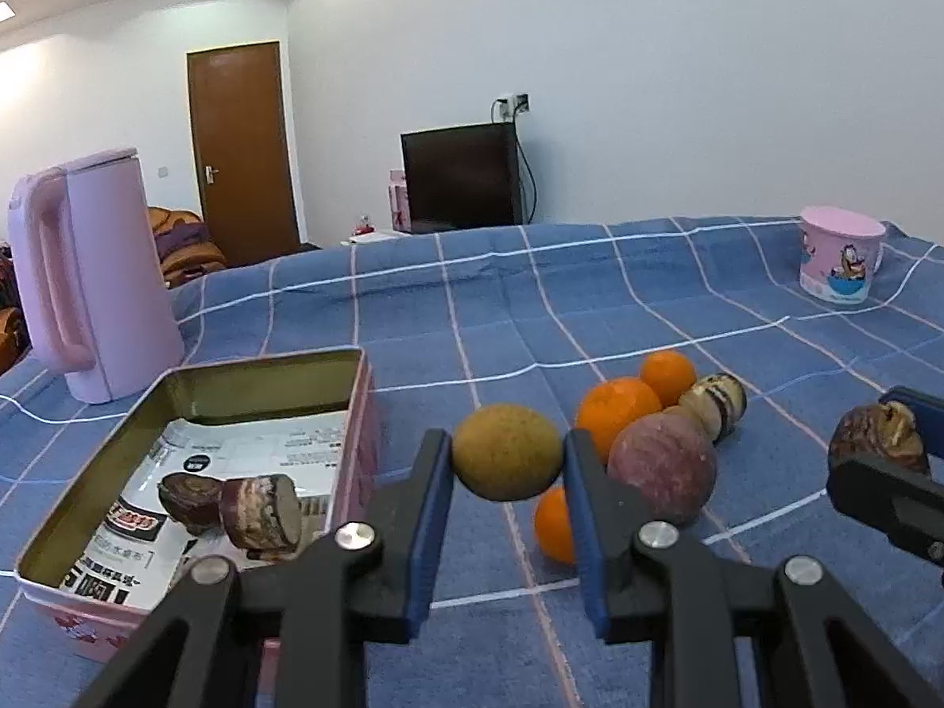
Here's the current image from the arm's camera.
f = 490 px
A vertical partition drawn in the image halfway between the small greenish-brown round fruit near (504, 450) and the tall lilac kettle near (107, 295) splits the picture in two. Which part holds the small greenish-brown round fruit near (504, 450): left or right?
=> Right.
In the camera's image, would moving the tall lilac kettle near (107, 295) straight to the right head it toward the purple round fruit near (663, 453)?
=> Yes.
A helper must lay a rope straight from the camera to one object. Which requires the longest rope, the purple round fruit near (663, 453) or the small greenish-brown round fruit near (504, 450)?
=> The purple round fruit.
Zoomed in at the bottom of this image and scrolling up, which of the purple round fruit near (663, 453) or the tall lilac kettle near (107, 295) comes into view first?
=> The purple round fruit.
